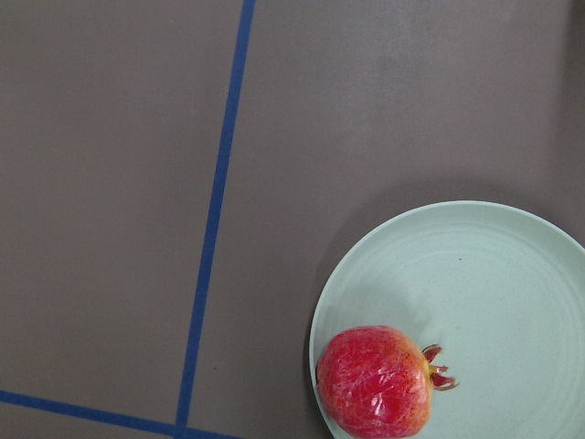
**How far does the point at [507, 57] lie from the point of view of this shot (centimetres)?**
34 cm

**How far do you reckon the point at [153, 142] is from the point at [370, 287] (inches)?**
8 in

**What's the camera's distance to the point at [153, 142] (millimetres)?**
353 mm

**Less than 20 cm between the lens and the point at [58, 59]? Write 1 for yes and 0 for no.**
0

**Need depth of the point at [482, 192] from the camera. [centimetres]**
34 cm

